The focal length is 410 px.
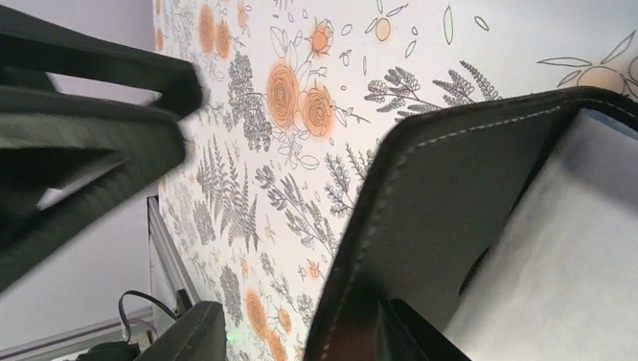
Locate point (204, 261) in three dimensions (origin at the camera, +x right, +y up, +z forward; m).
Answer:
(-0.132, -0.094, 0.468)

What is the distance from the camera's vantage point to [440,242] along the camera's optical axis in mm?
103

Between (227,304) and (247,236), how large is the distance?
0.115 metres

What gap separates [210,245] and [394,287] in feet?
1.219

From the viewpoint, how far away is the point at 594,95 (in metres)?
0.112

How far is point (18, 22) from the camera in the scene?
120 millimetres

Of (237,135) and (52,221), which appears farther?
(237,135)

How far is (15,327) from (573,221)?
0.869m

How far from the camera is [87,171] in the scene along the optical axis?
0.143 metres

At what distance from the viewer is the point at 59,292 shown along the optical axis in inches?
27.86

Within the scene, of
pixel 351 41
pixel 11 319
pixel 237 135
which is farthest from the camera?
pixel 11 319

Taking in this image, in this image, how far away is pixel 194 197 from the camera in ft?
1.531

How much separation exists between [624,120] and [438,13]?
7.2 cm

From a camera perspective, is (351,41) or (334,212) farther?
(334,212)

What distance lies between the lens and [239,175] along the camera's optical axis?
339 mm

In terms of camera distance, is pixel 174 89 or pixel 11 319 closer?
pixel 174 89

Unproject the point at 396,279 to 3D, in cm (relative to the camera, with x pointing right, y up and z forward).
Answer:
(1.7, -2.2, 9.4)

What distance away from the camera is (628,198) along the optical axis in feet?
0.364

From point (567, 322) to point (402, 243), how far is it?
78 millimetres

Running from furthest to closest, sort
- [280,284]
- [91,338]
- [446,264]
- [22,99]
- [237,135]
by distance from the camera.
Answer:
[91,338] > [237,135] > [280,284] > [446,264] > [22,99]

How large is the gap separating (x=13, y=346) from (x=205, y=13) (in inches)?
28.57

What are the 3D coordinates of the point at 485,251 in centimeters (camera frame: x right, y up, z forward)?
(5.7, -2.4, 14.3)

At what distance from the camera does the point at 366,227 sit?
75 millimetres
